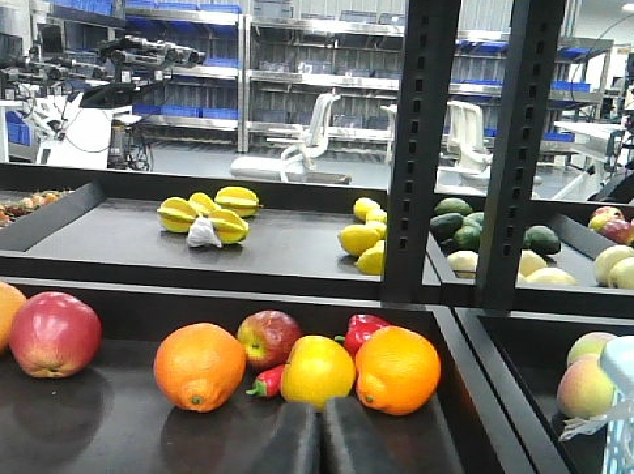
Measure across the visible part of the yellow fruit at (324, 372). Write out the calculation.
Real size ≈ 7.5 cm
Edge pixels: (285, 364), (354, 379)
Size in pixels = √((354 - 285)² + (379 - 364)²) = 71 px
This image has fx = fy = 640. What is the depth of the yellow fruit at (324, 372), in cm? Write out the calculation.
Depth = focal length · real size / size in pixels = 640 · 7.5 / 71 = 67.6 cm
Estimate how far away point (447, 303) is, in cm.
93.9
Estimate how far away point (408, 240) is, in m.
0.834
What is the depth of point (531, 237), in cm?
135.1
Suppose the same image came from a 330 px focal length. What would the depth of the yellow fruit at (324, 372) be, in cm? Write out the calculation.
Depth = focal length · real size / size in pixels = 330 · 7.5 / 71 = 34.9 cm
